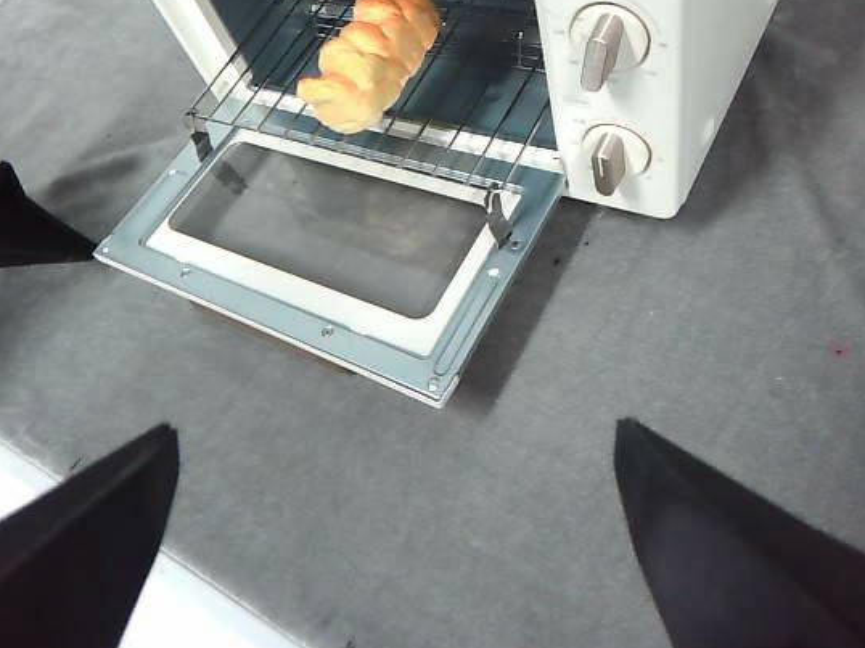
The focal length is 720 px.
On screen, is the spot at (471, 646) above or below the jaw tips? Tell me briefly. In the picture, the spot at (471, 646) is below the jaw tips.
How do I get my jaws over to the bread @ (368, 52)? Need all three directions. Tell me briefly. That's 1 in to the left, 1 in up and 13 in forward.
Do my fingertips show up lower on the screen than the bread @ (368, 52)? Yes.
